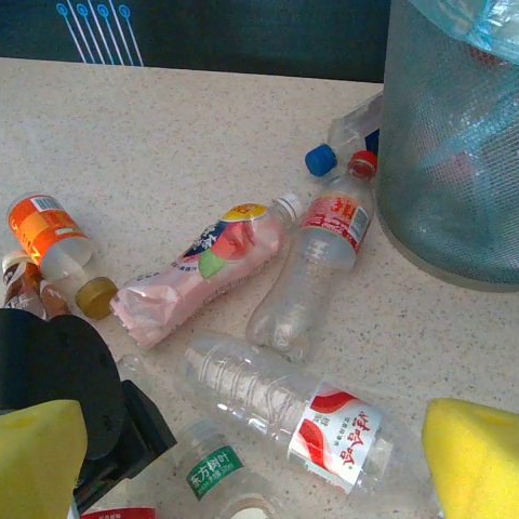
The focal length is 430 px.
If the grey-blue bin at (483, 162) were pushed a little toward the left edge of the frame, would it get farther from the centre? no
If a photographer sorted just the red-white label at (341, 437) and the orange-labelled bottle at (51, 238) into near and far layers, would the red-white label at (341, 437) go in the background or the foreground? the foreground
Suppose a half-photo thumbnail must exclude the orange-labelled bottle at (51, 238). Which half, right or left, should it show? right
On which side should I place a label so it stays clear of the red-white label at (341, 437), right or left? left
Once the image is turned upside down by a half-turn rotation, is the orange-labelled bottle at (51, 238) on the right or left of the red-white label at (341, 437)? right
